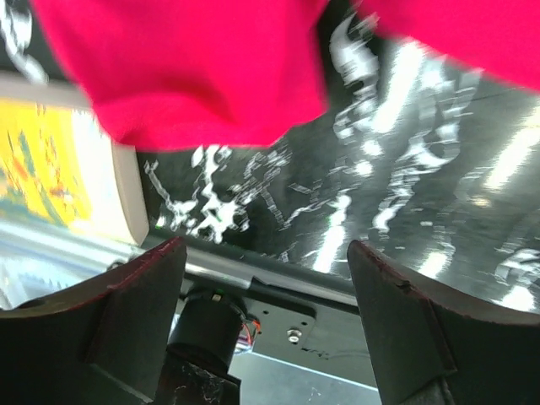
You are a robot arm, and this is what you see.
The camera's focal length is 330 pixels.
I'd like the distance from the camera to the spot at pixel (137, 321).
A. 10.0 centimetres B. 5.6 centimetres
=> A
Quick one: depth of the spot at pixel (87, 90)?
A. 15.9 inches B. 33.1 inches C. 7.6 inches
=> C
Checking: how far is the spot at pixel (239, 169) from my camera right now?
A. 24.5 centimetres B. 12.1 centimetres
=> A
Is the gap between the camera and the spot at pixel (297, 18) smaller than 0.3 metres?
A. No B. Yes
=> B
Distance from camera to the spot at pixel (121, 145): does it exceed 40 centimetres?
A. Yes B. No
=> B
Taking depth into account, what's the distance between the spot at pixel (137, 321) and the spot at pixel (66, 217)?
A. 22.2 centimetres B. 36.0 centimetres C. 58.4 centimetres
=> A
